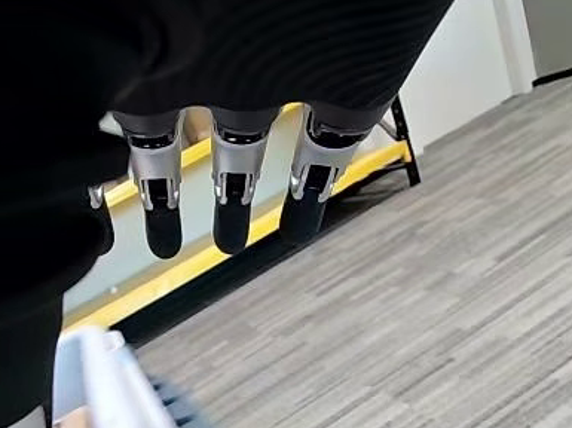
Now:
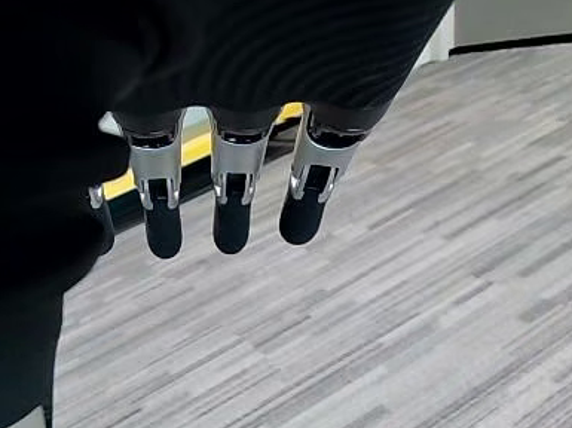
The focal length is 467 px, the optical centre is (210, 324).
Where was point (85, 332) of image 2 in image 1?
[200, 397]
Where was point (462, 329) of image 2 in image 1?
out of view
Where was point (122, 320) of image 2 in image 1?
[237, 381]
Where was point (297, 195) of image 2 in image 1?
on the gripper
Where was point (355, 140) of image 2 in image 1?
on the gripper
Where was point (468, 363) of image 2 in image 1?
out of view
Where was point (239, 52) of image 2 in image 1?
on the gripper
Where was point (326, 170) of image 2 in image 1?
on the gripper
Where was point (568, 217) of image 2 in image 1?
out of view
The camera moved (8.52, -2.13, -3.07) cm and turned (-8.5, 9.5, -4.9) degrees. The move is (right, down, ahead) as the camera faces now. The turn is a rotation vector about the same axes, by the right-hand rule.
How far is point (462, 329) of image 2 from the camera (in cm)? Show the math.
Same point in image 1: out of view, so can't triangulate
Estimated depth ≈ 75.8 cm
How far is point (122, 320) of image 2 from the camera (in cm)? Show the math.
Same point in image 1: (237, 381)
Lens distortion: small
Corrected for the turn = (237, 381) rotated by (8.5, -9.5, 4.9) degrees = (157, 310)
Shift in x = 157 - 122 = 35 px
Pixels from centre = 157 - 210 = -53 px
Depth = (focal length × move right - pixels from centre × move ahead) / shift = (467 × 8.52 - (-53) × (-3.07)) / 35 = (3978.84 - 162.71) / 35 = 3816.13 / 35 = 109.0 cm
